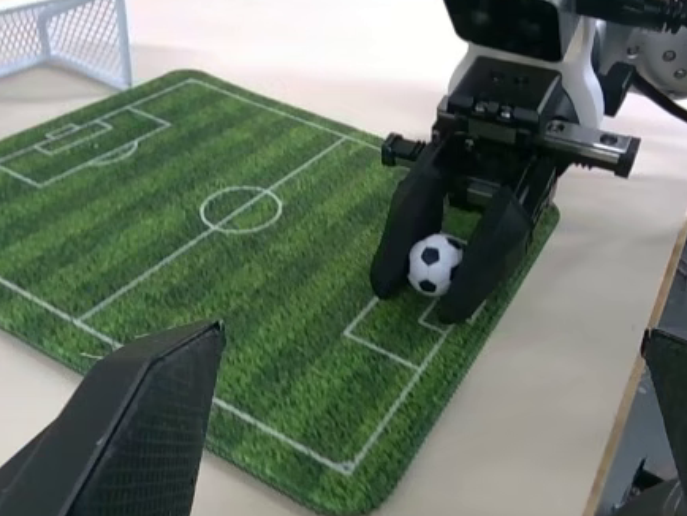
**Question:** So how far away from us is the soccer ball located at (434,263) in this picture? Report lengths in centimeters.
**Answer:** That's 23.0 centimeters.

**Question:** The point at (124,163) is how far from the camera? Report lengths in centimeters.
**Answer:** The point at (124,163) sits about 29.5 centimeters away.

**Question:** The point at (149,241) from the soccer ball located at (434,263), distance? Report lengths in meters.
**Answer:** 0.110 meters or so.

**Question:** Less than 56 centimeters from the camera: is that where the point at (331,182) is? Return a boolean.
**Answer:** True

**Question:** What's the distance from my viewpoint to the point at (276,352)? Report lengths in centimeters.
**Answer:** The camera is 20.6 centimeters from the point at (276,352).

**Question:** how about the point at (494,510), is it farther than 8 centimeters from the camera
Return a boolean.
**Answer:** True

